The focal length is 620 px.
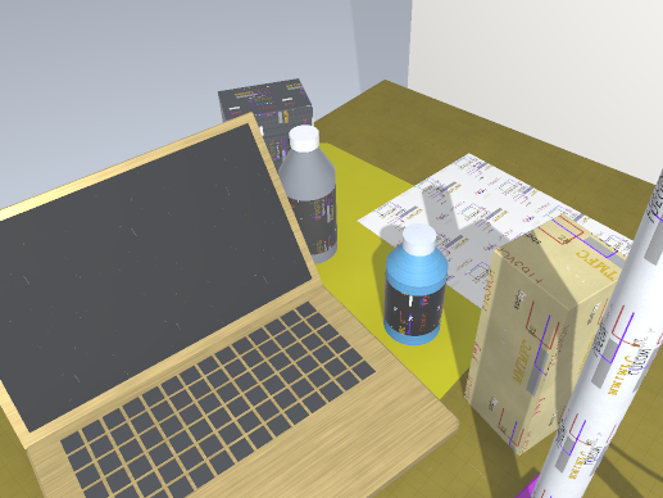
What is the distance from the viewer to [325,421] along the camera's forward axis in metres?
0.552

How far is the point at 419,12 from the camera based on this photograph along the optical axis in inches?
39.48

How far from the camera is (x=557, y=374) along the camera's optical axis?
0.467m

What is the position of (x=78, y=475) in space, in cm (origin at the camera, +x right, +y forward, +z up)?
(-21.0, 52.1, -18.8)

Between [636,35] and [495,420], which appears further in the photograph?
[636,35]

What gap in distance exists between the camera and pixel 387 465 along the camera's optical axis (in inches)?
20.51

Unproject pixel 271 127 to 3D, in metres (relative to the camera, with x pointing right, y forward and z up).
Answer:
(-0.064, 0.665, 0.130)

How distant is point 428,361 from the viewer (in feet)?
2.002

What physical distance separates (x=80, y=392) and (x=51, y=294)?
0.091 meters

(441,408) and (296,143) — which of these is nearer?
(441,408)

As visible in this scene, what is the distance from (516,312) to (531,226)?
318mm

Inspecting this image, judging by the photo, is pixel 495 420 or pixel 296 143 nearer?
pixel 495 420

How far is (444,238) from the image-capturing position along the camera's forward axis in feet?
2.419

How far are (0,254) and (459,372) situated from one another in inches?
16.71

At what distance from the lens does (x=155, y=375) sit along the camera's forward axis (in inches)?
23.33

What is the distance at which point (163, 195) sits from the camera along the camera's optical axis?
1.936 ft

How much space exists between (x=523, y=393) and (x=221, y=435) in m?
0.256
